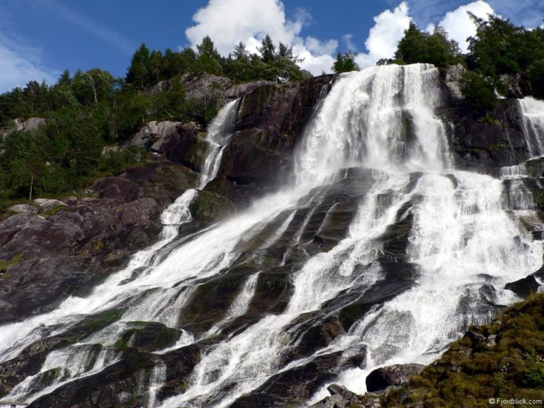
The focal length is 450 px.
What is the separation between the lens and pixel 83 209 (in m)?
48.7

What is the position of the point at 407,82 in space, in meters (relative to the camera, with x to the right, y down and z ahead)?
(17.52, -15.69, 58.28)

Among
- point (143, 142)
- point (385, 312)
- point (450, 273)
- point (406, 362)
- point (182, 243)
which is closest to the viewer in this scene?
point (406, 362)

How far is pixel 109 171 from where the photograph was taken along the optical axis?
2581 inches

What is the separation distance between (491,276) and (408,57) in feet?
190

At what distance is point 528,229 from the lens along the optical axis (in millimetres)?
30141

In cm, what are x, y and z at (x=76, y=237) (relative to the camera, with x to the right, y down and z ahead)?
(-1881, 324, 4350)

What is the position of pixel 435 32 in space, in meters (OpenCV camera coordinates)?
(28.77, -30.14, 79.50)

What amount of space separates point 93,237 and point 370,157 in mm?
32188

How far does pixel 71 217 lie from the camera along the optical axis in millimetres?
46188

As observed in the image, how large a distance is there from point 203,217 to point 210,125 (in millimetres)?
26237

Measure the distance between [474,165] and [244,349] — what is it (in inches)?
1445

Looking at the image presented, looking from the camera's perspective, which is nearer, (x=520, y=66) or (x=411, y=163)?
(x=411, y=163)

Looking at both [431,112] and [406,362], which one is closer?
[406,362]

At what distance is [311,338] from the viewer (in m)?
21.6

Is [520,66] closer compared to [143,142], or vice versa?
[520,66]

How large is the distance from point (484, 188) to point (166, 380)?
30.2 m

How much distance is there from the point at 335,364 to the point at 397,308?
5.54 metres

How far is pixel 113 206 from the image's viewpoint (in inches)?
2004

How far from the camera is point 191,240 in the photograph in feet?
137

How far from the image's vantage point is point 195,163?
61.7m

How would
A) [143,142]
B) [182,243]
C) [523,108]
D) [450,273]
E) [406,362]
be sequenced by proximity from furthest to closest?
[143,142] → [523,108] → [182,243] → [450,273] → [406,362]

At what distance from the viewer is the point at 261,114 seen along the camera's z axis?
65.2m
